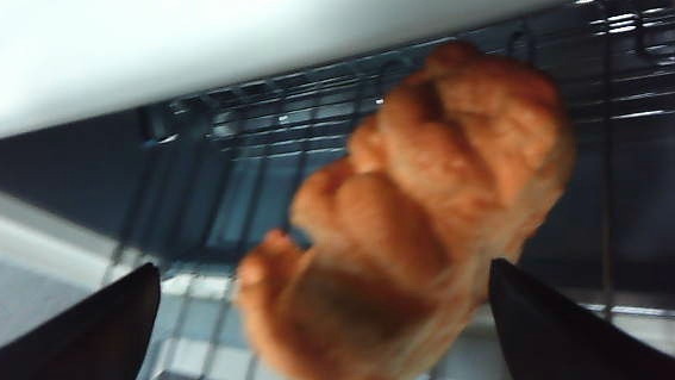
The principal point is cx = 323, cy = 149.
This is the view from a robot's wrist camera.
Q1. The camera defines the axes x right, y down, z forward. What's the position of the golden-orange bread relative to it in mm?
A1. 31, 6, 127

